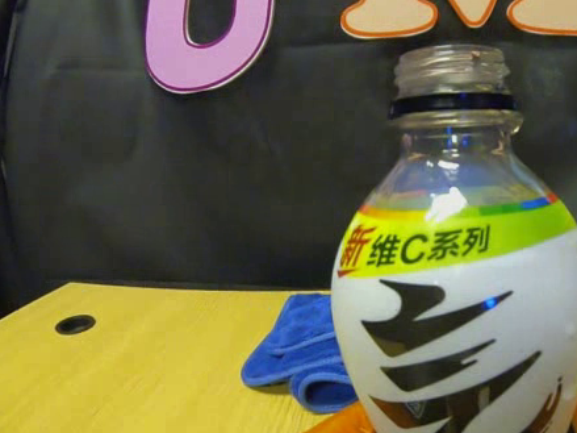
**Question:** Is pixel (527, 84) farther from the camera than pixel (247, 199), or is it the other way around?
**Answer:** pixel (247, 199)

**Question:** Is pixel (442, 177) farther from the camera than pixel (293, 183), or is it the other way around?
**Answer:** pixel (293, 183)

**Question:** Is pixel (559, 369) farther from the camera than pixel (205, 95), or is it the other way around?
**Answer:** pixel (205, 95)

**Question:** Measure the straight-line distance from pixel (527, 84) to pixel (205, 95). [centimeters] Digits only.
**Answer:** 49.5

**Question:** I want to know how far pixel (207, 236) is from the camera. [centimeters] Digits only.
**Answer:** 71.2

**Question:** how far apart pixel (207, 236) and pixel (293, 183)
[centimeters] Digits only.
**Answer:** 19.1

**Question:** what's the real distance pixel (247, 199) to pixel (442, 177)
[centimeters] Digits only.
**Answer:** 59.9

